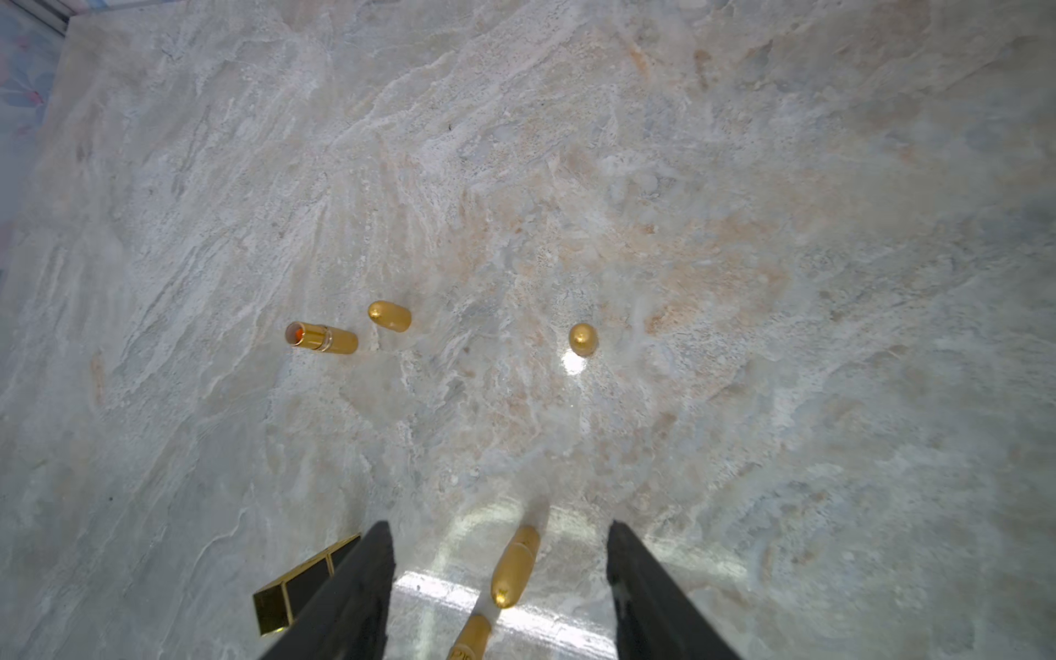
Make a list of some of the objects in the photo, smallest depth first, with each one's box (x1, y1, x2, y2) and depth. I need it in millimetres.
gold lipstick cap: [491, 526, 540, 609]; 195 mm
black gold box: [253, 534, 360, 635]; 214 mm
gold lipstick cap: [569, 323, 598, 358]; 229 mm
gold lipstick cap: [368, 300, 411, 332]; 272 mm

